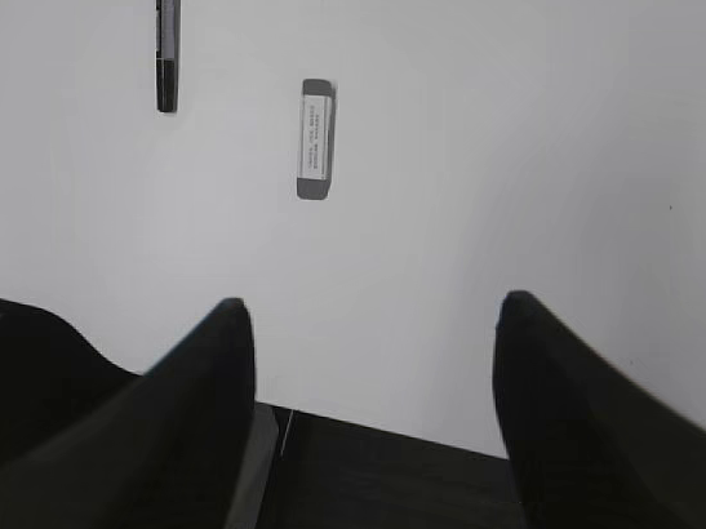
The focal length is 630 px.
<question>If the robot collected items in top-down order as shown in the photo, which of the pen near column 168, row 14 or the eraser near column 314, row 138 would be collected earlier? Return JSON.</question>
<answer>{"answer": "the pen"}</answer>
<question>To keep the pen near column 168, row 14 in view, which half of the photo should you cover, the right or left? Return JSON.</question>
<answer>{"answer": "right"}</answer>
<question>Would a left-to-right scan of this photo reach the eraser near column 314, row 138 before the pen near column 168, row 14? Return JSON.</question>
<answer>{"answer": "no"}</answer>
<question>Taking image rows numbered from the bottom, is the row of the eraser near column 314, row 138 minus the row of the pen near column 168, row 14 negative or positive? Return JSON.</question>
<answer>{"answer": "negative"}</answer>
